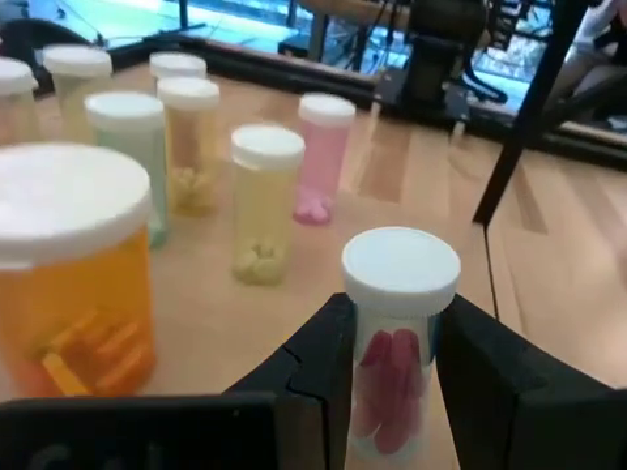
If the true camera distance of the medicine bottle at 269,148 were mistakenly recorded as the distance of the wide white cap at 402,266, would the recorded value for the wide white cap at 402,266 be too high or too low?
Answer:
too high
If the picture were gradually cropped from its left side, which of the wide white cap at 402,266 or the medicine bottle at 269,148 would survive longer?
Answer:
the wide white cap
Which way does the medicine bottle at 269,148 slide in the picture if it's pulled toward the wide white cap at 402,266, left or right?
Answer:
right
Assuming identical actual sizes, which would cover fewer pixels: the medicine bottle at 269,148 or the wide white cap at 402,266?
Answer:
the medicine bottle
